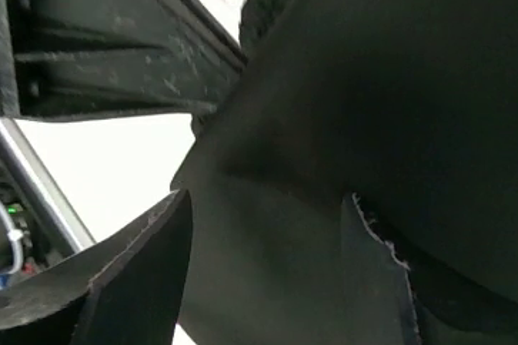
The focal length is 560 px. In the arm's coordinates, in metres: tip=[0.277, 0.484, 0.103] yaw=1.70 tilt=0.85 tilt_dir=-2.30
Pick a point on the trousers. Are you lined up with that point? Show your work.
Trousers: at (517, 110)
Spot straight below the gripper: (397, 143)
Gap right in the picture: about 0.053 m
Gap up in the picture: about 0.029 m
Picture right, in the arm's axes = (cos(yaw), sin(yaw)) = (cos(1.70), sin(1.70)) = (-0.129, 0.992)
Picture up, in the arm's axes = (-sin(yaw), cos(yaw)) = (-0.992, -0.129)
Move = gap right * picture right + gap up * picture up = 0.053 * (-0.129, 0.992) + 0.029 * (-0.992, -0.129) = (-0.036, 0.049) m
Goal = tip + move = (0.277, 0.484) + (-0.036, 0.049) = (0.241, 0.533) m
Length of the move = sqrt((-0.036)^2 + 0.049^2) = 0.061 m
Lined up (within 0.02 m)? 0.061 >= 0.02, so no
